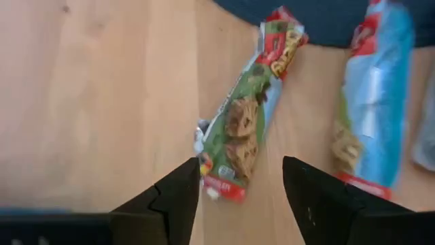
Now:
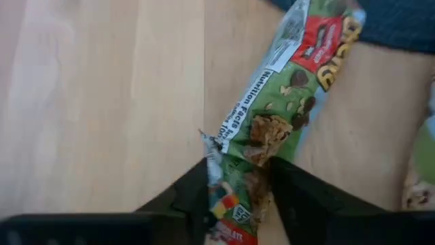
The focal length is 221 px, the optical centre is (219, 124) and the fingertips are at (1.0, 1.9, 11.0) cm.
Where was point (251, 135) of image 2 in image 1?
[228, 113]
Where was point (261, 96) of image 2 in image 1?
[237, 87]
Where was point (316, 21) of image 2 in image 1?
[270, 36]
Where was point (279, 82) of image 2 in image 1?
[247, 75]
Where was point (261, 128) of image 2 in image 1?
[236, 106]
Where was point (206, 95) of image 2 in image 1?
[200, 88]
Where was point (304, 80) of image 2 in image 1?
[261, 71]
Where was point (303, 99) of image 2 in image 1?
[262, 84]
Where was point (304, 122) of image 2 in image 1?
[263, 98]
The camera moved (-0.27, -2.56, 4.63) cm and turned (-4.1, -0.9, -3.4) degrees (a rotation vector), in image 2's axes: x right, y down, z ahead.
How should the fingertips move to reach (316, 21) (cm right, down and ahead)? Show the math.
Match in image 1: (270, 36)
Lens distortion: small
With the camera's turn undone = (270, 36) rotated by (4.1, 0.9, 3.4) degrees = (281, 20)
Parallax in x = 281 − 316 = -35 px
Pixels from centre = 281 − 219 = 62 px
Depth = (focal length × move right − pixels from centre × move ahead) / parallax = (221 × (-0.27) − 62 × 4.63) / (-35) = (-59.67 − 287.06) / (-35) = -346.73 / (-35) = 9.9 cm
Right of the camera = (x − centre x) × depth / focal length = (316 − 219) × 9.9 / 221 = 4.3 cm
Down from the camera = (y − centre y) × depth / focal length = (21 − 124) × 9.9 / 221 = -4.6 cm
Offset = (right, down, depth) − fingertips = (4.3, -4.6, 9.9) − (1.0, 1.9, 11.0) = (3.3, -6.5, -1.1) cm
Between the fingers? no
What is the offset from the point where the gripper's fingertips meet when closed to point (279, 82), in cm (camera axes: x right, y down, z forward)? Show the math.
Match in image 1: (247, 75)
Lens distortion: small
With the camera's turn undone = (247, 75) rotated by (4.1, 0.9, 3.4) degrees = (254, 60)
Parallax in x = 254 − 279 = -25 px
Pixels from centre = 254 − 219 = 35 px
Depth = (focal length × move right − pixels from centre × move ahead) / parallax = (221 × (-0.27) − 35 × 4.63) / (-25) = (-59.67 − 162.05) / (-25) = -221.72 / (-25) = 8.9 cm
Right of the camera = (x − centre x) × depth / focal length = (279 − 219) × 8.9 / 221 = 2.4 cm
Down from the camera = (y − centre y) × depth / focal length = (82 − 124) × 8.9 / 221 = -1.7 cm
Offset = (right, down, depth) − fingertips = (2.4, -1.7, 8.9) − (1.0, 1.9, 11.0) = (1.4, -3.6, -2.1) cm
Between the fingers? no
